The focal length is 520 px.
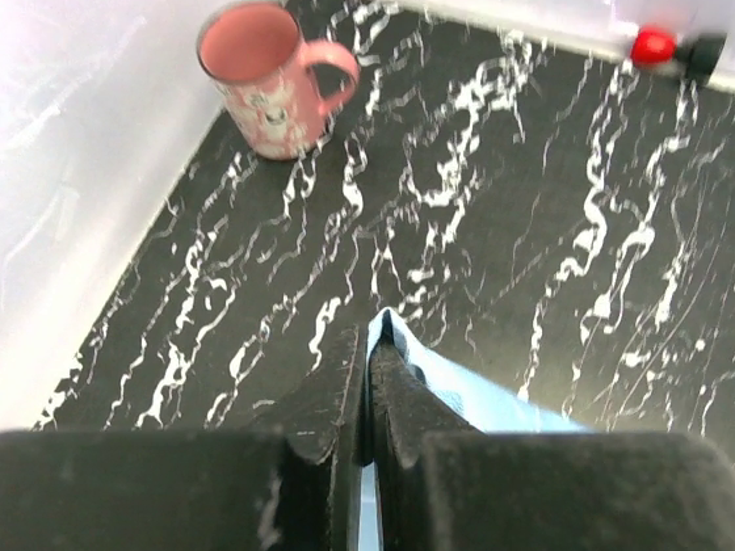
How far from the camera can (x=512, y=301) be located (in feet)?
1.44

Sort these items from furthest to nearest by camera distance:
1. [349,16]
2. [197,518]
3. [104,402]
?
1. [349,16]
2. [104,402]
3. [197,518]

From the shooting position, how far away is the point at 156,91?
495 mm

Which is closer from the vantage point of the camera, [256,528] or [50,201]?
[256,528]

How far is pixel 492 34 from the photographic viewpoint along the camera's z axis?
534 mm

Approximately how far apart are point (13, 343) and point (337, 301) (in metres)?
0.28

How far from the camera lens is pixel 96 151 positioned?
0.46m

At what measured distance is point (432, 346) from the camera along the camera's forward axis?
43.6 centimetres

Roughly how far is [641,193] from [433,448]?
49.4cm

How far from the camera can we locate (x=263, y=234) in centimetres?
49.1

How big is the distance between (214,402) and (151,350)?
0.08 m

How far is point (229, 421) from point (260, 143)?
0.835ft

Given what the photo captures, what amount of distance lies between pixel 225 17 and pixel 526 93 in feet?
0.95

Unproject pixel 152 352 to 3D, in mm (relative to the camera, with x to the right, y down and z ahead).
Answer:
(-195, 70, 466)

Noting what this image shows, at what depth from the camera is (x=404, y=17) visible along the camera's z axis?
556mm

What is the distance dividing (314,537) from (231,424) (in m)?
0.41

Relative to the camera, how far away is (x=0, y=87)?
0.36 m

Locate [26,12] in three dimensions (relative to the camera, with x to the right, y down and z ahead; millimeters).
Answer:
(-239, -184, 359)

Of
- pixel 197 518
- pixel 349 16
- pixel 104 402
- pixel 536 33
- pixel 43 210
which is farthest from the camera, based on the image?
pixel 349 16

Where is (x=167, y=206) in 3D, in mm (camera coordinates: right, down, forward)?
(-200, -69, 514)

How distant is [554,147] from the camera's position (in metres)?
0.48

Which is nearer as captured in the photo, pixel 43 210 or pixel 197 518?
pixel 197 518

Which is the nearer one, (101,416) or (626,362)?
(626,362)
